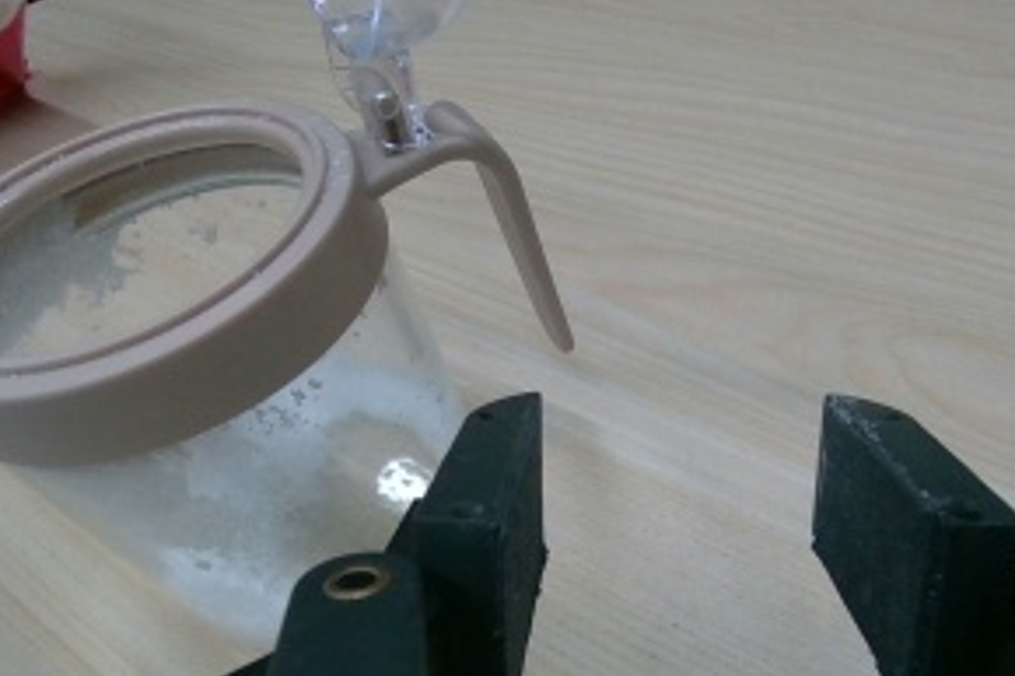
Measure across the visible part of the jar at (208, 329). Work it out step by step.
Real size ≈ 8.1 cm
Opposite edges: (49, 499), (380, 148)
Apparent size = √((380 − 49)² + (499 − 148)²) = 482 px
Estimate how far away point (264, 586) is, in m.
0.148
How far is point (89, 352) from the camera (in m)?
0.105
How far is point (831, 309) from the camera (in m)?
0.223
